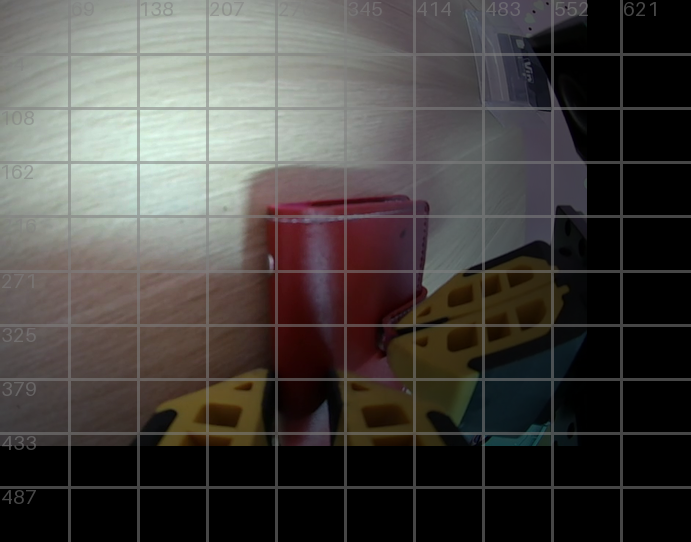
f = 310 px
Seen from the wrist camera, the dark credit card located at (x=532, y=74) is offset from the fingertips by 24.2 cm to the right.
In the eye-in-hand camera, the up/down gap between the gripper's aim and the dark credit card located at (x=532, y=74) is 13.2 cm up.
